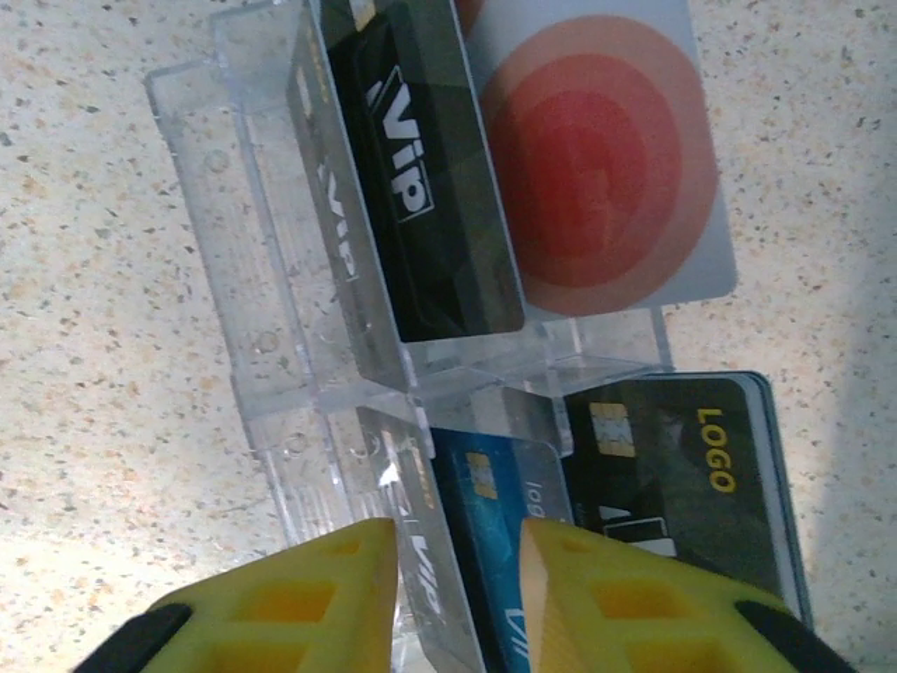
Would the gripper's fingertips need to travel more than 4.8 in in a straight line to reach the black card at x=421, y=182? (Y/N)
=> N
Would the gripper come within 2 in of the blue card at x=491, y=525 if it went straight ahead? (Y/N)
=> Y
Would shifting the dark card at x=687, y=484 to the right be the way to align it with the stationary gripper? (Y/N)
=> N
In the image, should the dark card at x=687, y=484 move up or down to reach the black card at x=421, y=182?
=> Up
